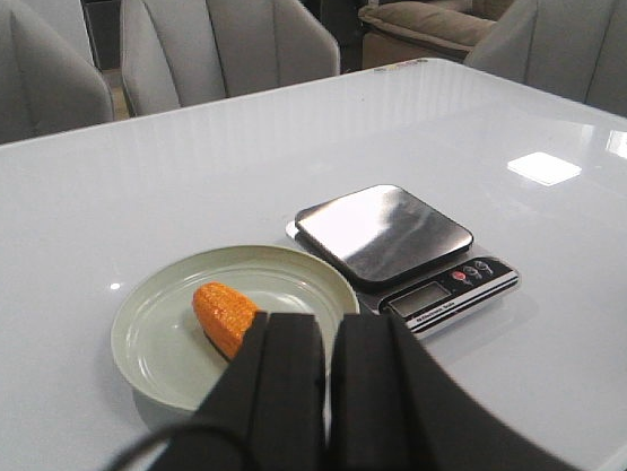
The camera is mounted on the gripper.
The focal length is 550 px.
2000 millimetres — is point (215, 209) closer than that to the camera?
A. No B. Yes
B

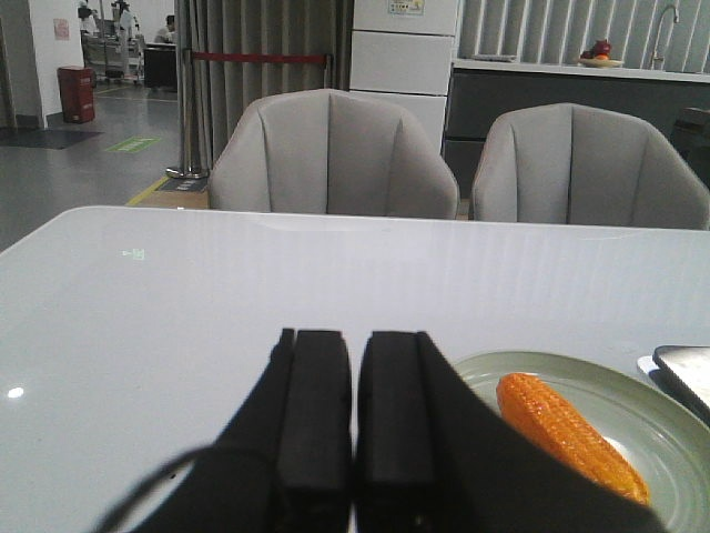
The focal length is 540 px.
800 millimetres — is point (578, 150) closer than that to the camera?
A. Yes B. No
B

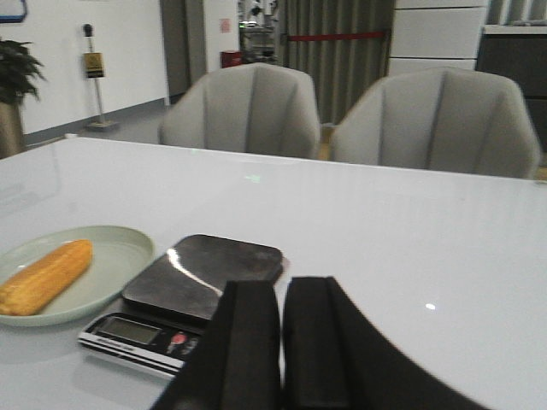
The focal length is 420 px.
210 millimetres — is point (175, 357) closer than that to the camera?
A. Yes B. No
B

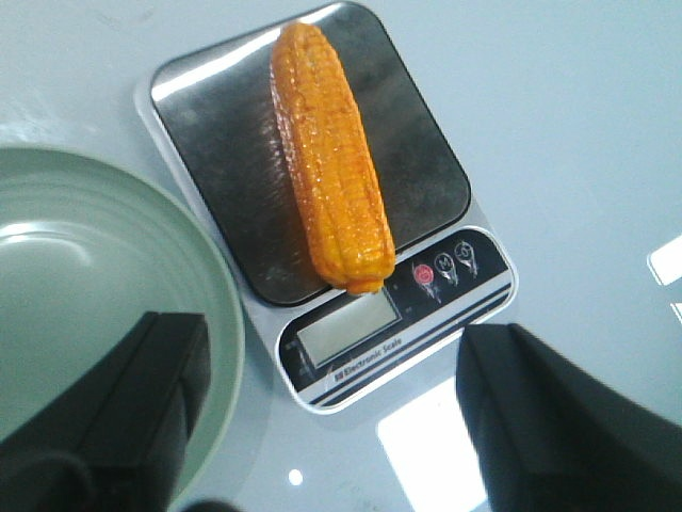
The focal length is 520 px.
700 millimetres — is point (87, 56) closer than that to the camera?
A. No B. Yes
B

